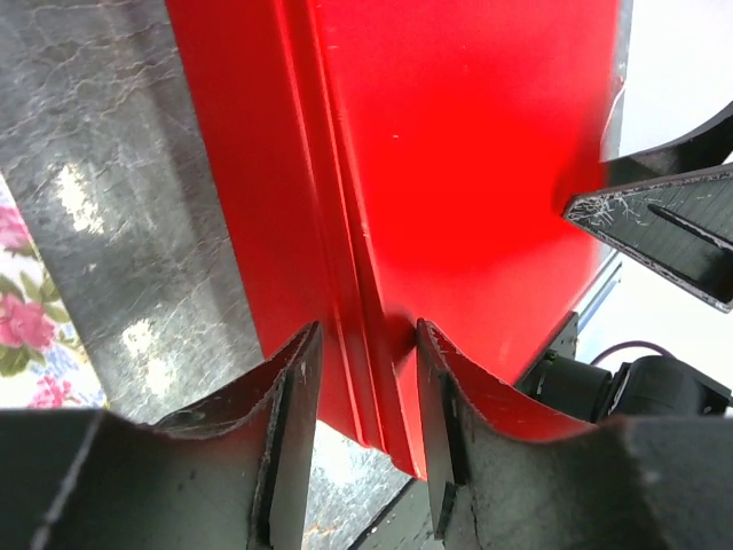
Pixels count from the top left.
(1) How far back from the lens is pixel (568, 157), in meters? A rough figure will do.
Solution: 0.23
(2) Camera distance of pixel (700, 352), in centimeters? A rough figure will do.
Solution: 64
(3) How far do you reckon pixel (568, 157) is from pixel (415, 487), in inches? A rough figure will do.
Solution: 10
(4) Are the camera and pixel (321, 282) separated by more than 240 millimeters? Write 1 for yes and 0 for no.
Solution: 0
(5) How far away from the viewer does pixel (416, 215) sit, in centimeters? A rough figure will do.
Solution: 14
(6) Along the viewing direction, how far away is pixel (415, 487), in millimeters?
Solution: 322
